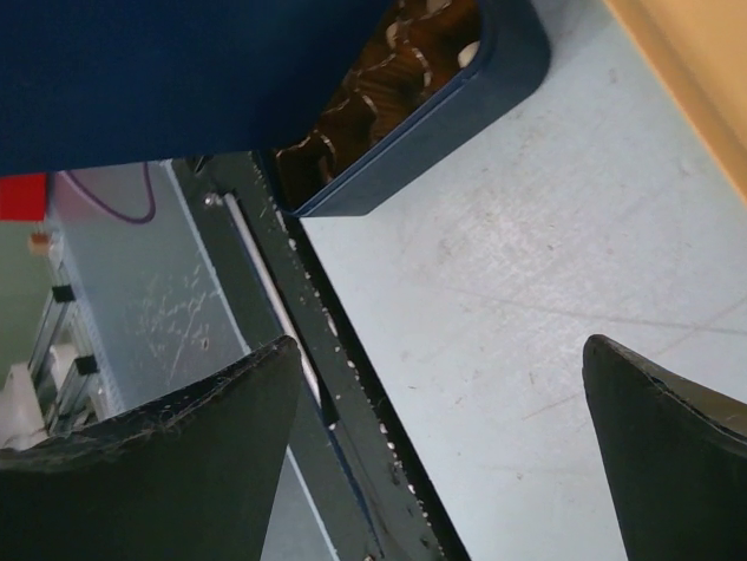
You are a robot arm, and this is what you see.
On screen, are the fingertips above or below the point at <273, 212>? below
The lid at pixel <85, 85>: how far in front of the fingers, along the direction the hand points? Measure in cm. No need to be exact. 12 cm
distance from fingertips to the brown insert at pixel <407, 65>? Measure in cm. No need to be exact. 19 cm
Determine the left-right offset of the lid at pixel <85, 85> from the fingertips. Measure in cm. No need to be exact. 15 cm left
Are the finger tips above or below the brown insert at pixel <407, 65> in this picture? below
